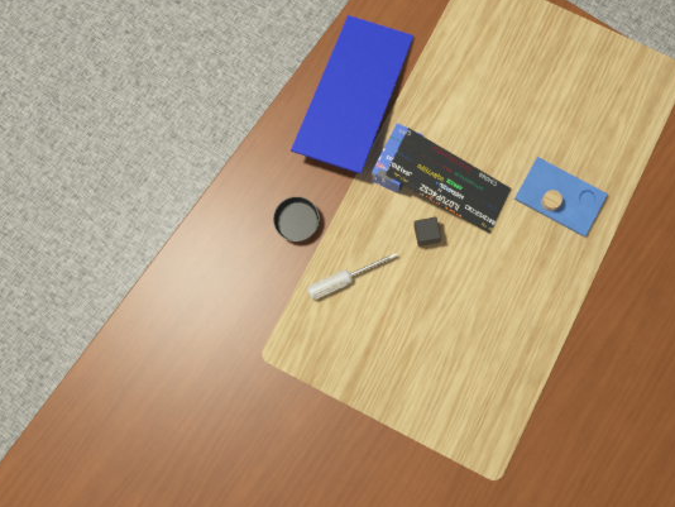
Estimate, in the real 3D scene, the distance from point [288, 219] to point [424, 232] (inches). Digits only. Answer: 7.7
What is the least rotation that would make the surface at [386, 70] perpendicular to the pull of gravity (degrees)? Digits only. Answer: 10
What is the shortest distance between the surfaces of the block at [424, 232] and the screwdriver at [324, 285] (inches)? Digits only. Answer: 1.3
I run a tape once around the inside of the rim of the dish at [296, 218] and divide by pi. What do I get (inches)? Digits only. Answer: 2.5
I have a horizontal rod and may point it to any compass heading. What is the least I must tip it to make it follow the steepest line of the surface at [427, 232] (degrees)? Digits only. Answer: 0
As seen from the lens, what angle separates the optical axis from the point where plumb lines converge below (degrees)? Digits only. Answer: 11
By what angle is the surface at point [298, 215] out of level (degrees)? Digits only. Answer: 0
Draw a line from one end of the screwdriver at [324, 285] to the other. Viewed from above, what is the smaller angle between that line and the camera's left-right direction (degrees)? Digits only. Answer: 24
